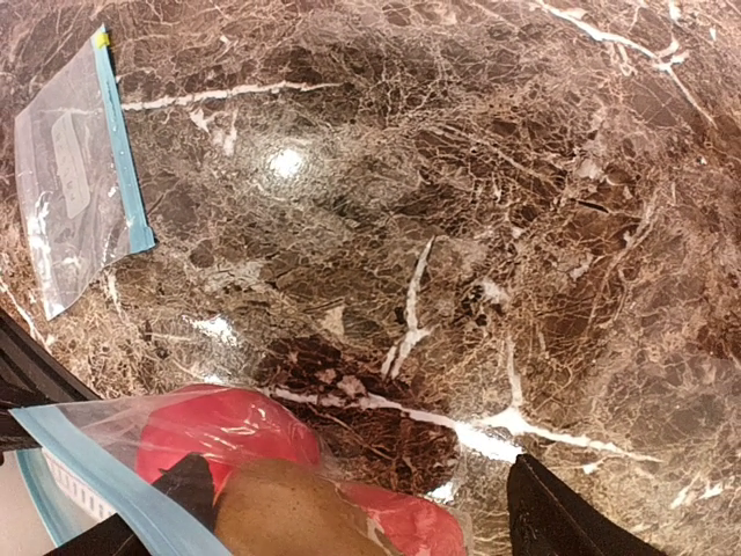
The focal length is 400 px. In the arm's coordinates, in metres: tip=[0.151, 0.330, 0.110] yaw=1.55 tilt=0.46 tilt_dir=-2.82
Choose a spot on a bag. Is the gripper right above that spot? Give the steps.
Bag: pixel (75, 176)
Spot straight below the gripper: (394, 379)
Error right in the image ~ -0.230 m
Error up in the image ~ 0.126 m
Image right, in the arm's axes = (cos(yaw), sin(yaw)) = (cos(1.55), sin(1.55)) = (0.021, 1.000)
Image up, in the arm's axes = (-sin(yaw), cos(yaw)) = (-1.000, 0.021)
Move = error right * image right + error up * image up = -0.230 * (0.021, 1.000) + 0.126 * (-1.000, 0.021) = (-0.131, -0.227) m
Target = tip + move = (0.151, 0.330) + (-0.131, -0.227) = (0.020, 0.103) m
Distance to move = sqrt((-0.131)**2 + (-0.227)**2) = 0.262 m
Lined up (within 0.02 m)? 0.262 >= 0.02, so no
